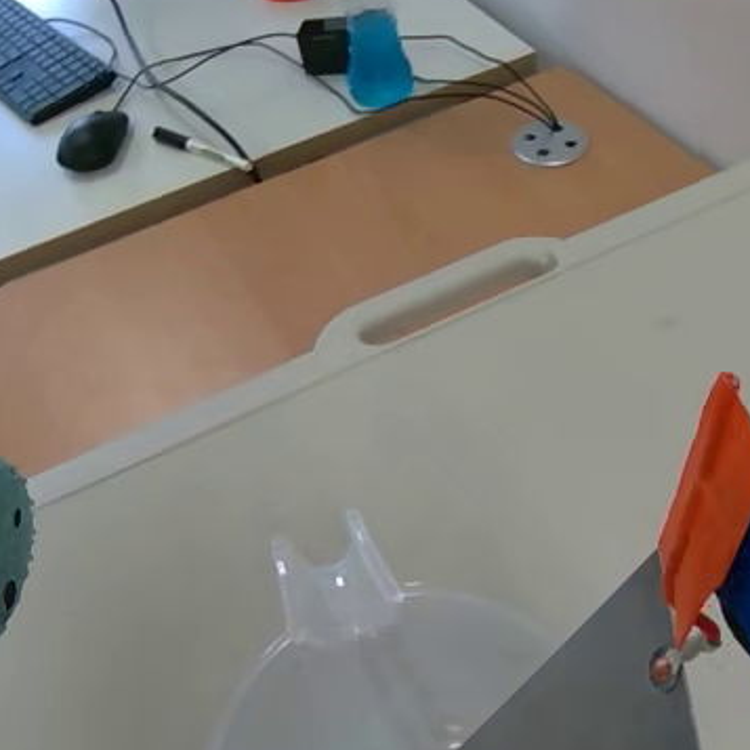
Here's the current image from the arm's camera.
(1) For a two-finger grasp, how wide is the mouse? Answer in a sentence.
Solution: The mouse has a width of 65mm.
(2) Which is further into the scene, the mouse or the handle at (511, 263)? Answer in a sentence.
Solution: In terms of distance to the camera, between the mouse and the handle at (511, 263) the larger belongs to the mouse.
